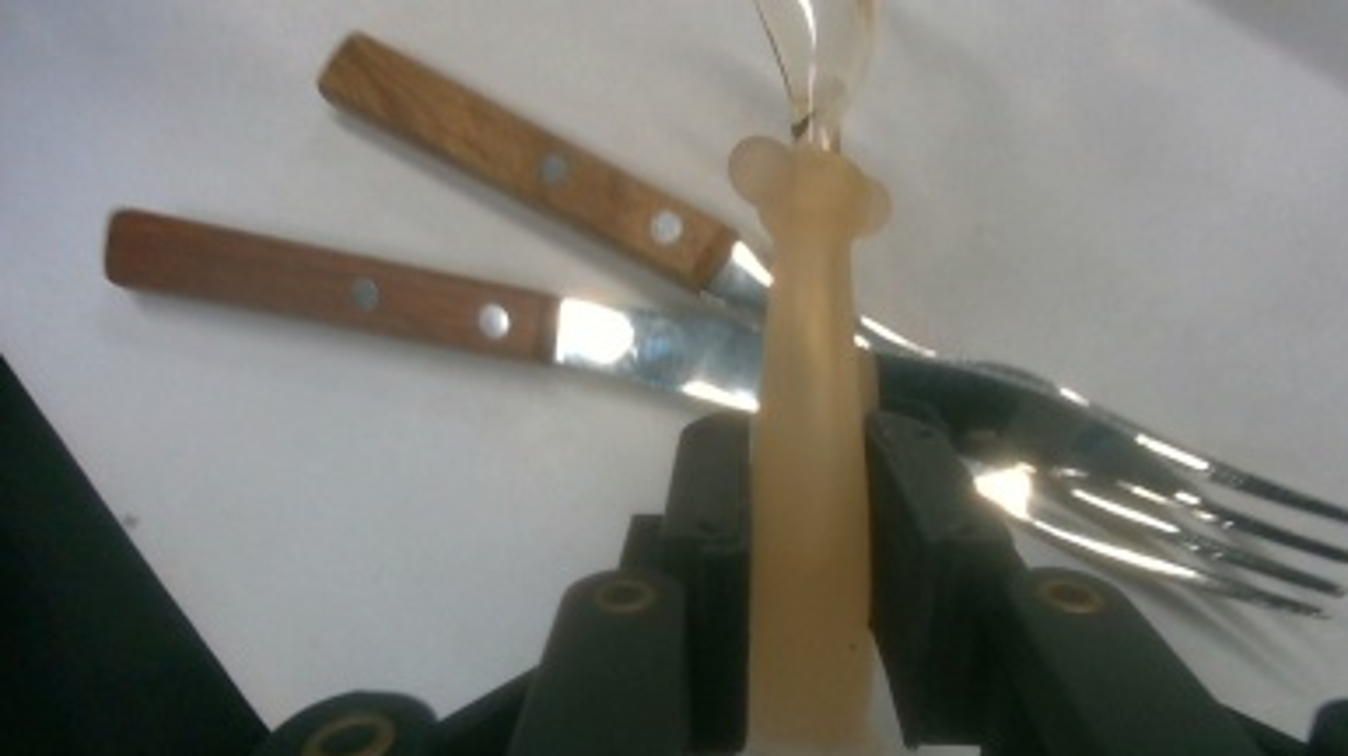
Starting at the paler wooden handle at <379, 85> in the picture, which horizontal direction leads away from the pale translucent handle at <814, 194>, left or right? Return JSON. Answer: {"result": "left"}
If the pale translucent handle at <814, 194> is to end up where the paler wooden handle at <379, 85> is now, must it go right or left in the camera view? Return JSON. Answer: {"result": "left"}
In a depth map coloured red for near and blue for far, would the pale translucent handle at <814, 194> be bluer than the paler wooden handle at <379, 85>? Return JSON. Answer: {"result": "no"}
